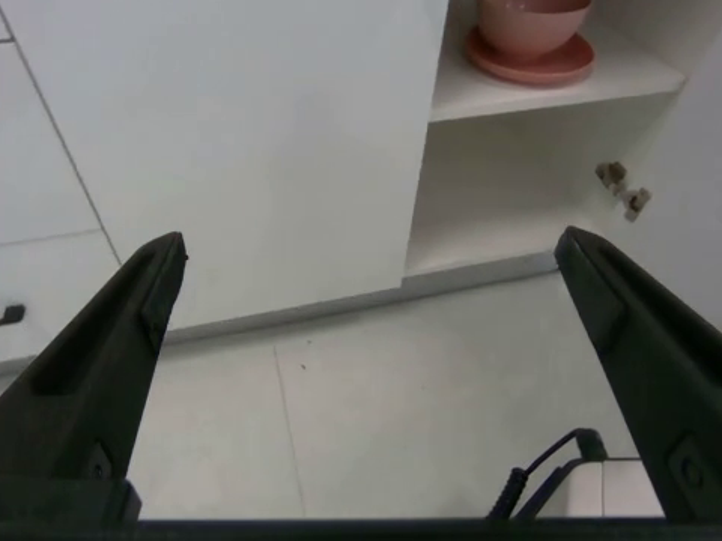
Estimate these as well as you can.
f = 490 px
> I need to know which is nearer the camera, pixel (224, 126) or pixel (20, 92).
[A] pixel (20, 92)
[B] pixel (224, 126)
[A] pixel (20, 92)
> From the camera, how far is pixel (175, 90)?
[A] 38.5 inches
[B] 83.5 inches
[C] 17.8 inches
[C] 17.8 inches
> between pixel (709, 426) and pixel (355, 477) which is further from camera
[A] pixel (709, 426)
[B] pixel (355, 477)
[B] pixel (355, 477)
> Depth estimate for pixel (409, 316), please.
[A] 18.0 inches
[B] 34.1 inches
[B] 34.1 inches
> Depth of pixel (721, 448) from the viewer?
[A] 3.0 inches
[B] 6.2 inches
[A] 3.0 inches
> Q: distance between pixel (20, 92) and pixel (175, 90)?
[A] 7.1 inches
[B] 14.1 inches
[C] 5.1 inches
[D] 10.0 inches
[C] 5.1 inches
